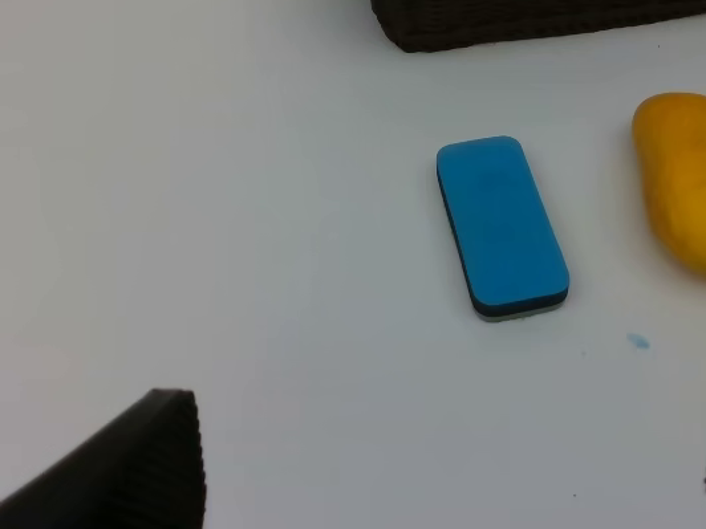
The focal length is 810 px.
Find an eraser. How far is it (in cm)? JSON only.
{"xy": [502, 227], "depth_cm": 41.7}
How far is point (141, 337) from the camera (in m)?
0.406
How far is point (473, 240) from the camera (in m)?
0.412
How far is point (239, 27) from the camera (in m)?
0.540
